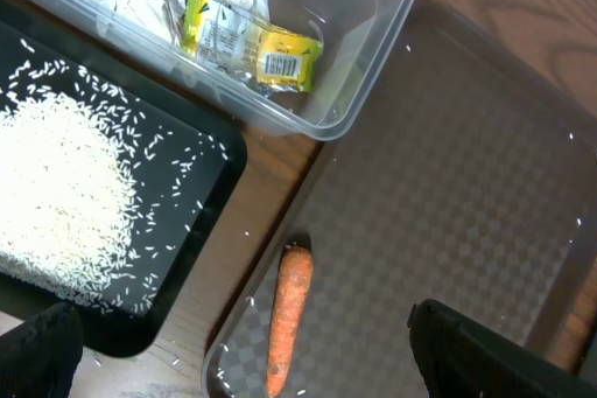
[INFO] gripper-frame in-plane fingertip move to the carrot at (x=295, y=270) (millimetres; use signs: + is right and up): [42, -119]
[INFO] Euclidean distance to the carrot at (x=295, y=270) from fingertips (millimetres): 214
